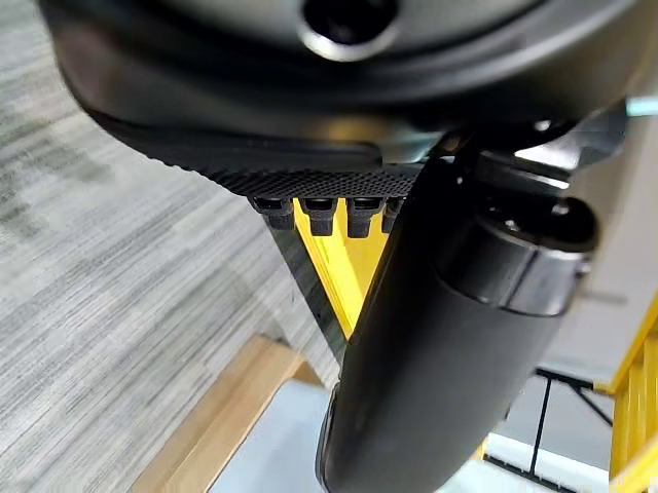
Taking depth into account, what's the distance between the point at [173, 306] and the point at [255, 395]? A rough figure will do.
Looks like 0.28 m.
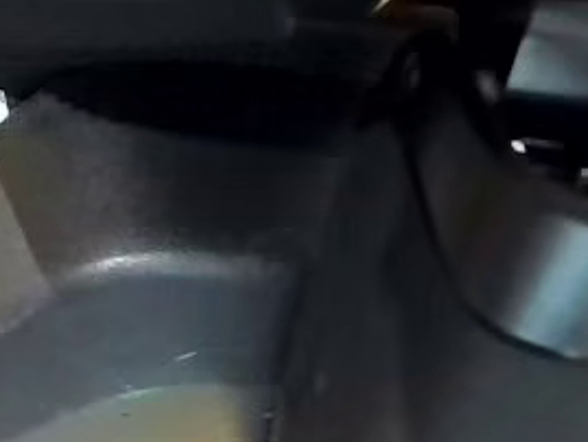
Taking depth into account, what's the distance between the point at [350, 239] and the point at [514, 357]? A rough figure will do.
Looks like 0.02 m.
